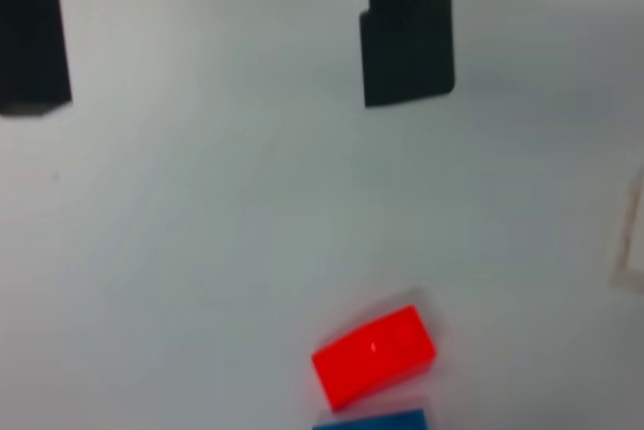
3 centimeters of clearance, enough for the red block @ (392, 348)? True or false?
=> true
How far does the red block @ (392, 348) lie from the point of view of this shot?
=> 19.7 centimeters
